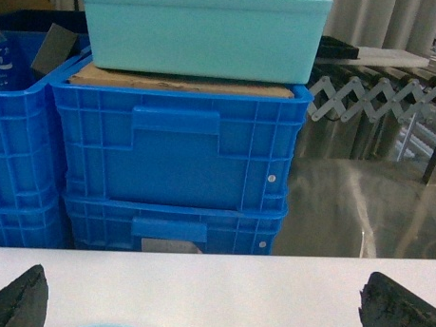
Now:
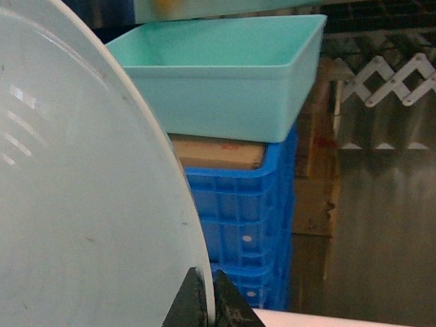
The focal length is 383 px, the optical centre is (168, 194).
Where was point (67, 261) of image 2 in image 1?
out of view
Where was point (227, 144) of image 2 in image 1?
[245, 88]
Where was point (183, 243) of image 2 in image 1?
moved
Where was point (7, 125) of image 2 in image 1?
out of view
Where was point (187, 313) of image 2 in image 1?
on the gripper
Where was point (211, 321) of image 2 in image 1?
on the gripper
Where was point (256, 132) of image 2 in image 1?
[280, 73]
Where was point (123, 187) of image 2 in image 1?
out of view
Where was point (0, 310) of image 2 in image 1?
out of view
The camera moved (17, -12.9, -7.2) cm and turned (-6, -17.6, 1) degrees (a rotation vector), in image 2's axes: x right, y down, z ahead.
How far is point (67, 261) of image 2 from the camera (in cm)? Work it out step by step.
Same point in image 1: out of view, so can't triangulate
Depth by eye ≈ 12.0 cm
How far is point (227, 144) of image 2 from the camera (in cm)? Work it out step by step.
Same point in image 1: (245, 88)
Lens distortion: small
With the camera's turn undone = (245, 88) rotated by (6, 17.6, -1) degrees = (383, 24)
Disparity in x = 383 − 227 = 156 px
Pixels from centre = 383 − 168 = 215 px
Depth = (focal length × move right − pixels from centre × move ahead) / disparity = (383 × 17 − 215 × (-7.2)) / 156 = (6511 − (-1548)) / 156 = 8059 / 156 = 51.7 cm
